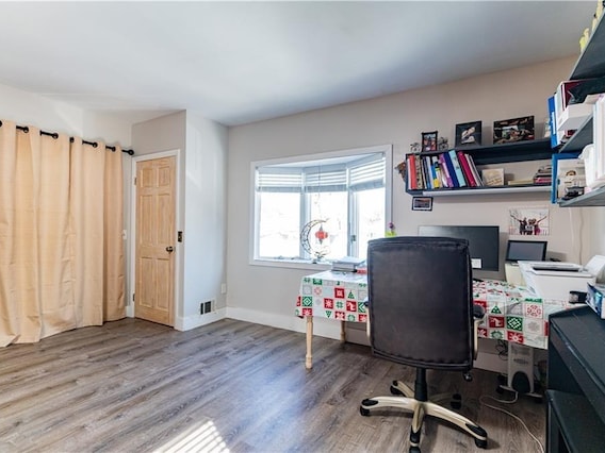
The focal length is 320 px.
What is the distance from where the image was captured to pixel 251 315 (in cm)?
392

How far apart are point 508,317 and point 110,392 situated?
2.67 metres

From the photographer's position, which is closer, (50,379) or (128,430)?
(128,430)

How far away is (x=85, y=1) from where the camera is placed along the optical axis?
5.89 ft

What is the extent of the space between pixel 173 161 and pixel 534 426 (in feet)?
12.8

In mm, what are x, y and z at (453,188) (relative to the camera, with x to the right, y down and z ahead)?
(1216, -306, 2625)

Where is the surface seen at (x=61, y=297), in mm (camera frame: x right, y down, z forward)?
(-2591, 760, 3275)

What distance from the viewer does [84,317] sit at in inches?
138

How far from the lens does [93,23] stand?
2.00m

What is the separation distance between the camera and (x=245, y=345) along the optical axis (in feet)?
10.3

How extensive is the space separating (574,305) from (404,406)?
43.9 inches

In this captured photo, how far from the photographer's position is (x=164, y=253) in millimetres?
3721

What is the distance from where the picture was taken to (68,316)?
131 inches

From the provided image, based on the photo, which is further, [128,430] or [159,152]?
[159,152]

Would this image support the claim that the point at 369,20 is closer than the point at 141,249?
Yes

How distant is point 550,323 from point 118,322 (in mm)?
4083

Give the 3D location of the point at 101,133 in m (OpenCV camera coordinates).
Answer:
(-2.43, -1.13, 3.71)

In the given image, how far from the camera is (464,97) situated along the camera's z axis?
2.83 m

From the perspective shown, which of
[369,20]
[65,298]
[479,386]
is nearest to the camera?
[369,20]

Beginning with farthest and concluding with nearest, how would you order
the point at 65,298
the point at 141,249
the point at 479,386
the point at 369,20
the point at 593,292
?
1. the point at 141,249
2. the point at 65,298
3. the point at 479,386
4. the point at 369,20
5. the point at 593,292

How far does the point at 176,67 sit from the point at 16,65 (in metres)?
1.33

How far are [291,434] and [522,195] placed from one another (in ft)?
8.02

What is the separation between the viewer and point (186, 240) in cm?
357
